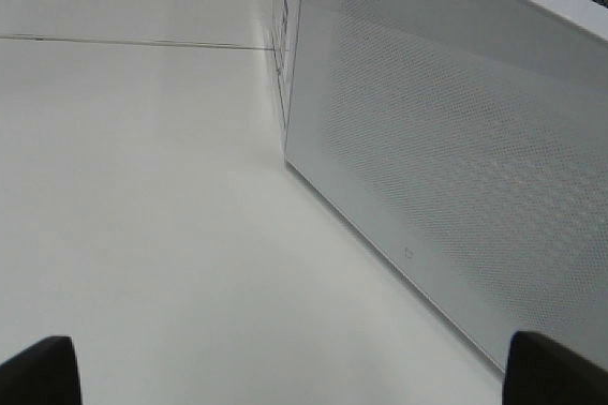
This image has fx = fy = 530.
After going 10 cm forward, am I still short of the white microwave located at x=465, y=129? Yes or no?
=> Yes
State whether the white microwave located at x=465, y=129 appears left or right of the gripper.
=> That's right.
